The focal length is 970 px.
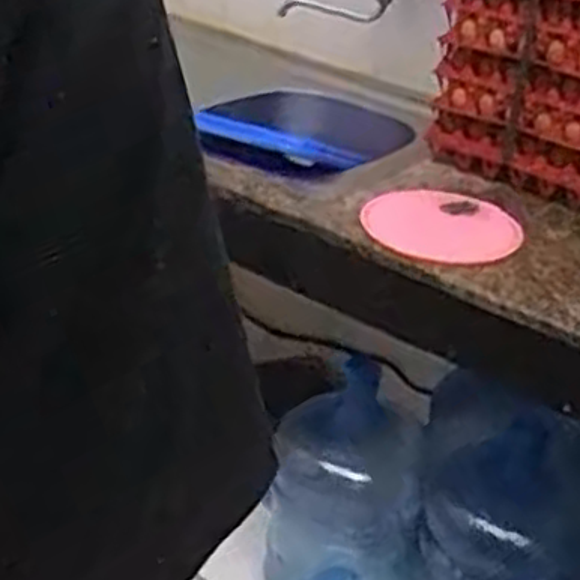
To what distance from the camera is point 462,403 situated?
59.13 inches

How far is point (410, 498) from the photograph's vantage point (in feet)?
5.048

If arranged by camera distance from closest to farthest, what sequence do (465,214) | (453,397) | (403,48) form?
(465,214) < (453,397) < (403,48)

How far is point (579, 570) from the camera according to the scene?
1.322m

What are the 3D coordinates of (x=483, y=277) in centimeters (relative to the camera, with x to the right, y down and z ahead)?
(23.8, -1.5, 118.7)

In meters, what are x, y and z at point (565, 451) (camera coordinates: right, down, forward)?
(0.376, 0.220, 1.315)

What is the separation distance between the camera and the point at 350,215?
1.312 meters

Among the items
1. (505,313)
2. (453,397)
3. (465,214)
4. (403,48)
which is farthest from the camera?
(403,48)

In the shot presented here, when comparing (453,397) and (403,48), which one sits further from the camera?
(403,48)

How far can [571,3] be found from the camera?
1.305 m

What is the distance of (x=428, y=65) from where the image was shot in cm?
171.4

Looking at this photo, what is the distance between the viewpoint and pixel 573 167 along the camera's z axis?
136.6 cm

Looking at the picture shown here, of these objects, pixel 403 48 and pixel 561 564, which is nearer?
pixel 561 564

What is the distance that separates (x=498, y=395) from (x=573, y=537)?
0.227m

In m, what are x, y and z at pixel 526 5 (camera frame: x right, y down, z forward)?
(0.336, -0.406, 1.349)

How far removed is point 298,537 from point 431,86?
0.811 m

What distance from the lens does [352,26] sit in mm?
1841

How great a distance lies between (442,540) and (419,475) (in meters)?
0.102

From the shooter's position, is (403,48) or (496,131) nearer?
(496,131)

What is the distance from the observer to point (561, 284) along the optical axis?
1.202 m

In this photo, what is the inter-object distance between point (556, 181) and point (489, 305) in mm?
333

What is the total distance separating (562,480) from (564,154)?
1.507 feet

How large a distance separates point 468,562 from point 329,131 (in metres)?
0.817
